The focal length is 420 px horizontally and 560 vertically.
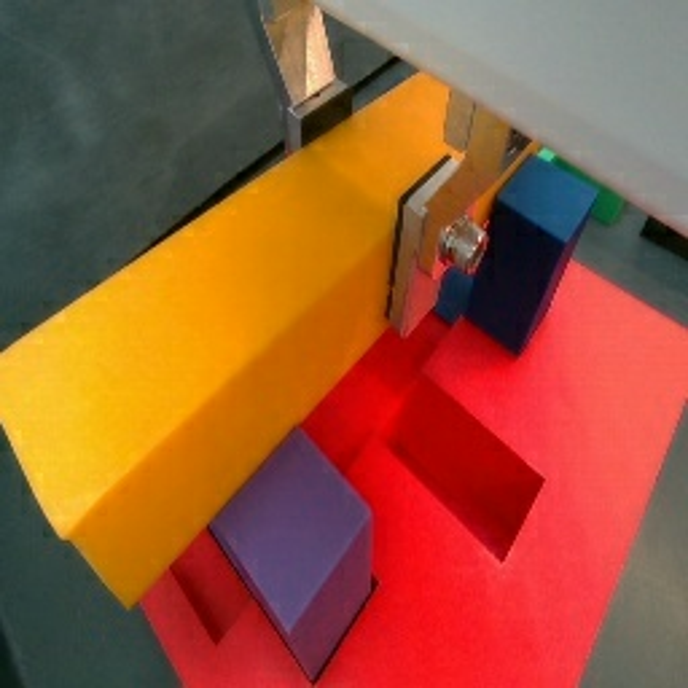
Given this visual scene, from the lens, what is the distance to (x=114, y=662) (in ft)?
0.635

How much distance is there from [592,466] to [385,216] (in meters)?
0.125

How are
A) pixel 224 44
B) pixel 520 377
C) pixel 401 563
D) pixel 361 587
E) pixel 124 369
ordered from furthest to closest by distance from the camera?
pixel 224 44 > pixel 520 377 > pixel 401 563 > pixel 361 587 > pixel 124 369

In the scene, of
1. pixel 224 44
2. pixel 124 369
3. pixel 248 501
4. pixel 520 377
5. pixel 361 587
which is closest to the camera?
pixel 124 369

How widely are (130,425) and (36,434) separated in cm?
1.7

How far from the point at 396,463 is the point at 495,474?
0.049m

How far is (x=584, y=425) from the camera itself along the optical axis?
0.179m

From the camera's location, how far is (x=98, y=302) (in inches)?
3.80

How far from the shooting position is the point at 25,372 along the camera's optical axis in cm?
8.6

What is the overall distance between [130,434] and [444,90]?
0.132 metres

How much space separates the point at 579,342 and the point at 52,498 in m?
0.210

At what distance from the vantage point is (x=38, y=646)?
0.651 feet

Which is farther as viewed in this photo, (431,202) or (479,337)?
(479,337)

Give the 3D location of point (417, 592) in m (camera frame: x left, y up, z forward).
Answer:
(-0.030, -0.066, 0.151)

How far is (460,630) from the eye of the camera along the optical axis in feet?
0.474

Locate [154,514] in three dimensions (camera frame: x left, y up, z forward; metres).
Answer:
(0.038, -0.026, 0.088)

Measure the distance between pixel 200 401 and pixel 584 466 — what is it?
0.517 feet

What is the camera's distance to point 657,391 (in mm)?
185

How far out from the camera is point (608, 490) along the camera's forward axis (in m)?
0.165

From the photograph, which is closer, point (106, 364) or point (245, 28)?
point (106, 364)

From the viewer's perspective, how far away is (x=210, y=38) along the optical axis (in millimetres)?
348

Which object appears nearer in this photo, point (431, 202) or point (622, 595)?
point (431, 202)

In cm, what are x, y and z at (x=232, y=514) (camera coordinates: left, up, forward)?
(2.7, -3.3, 11.0)
